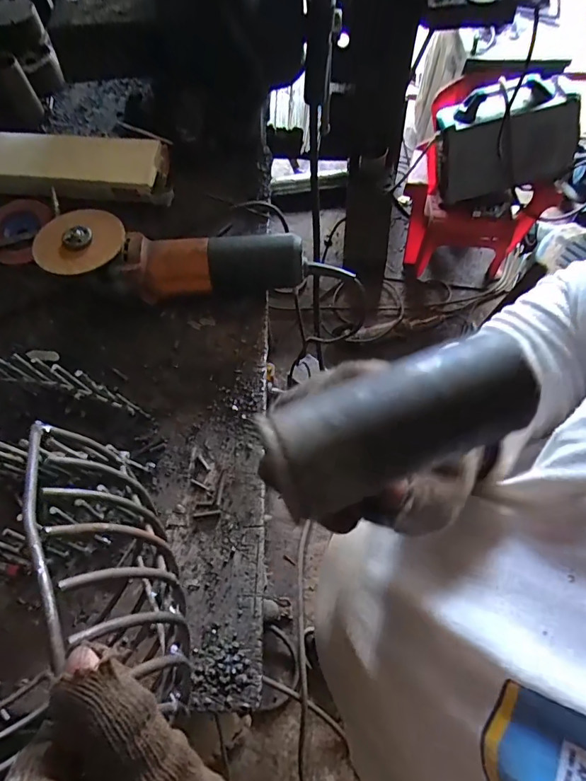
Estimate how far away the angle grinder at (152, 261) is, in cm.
50.5
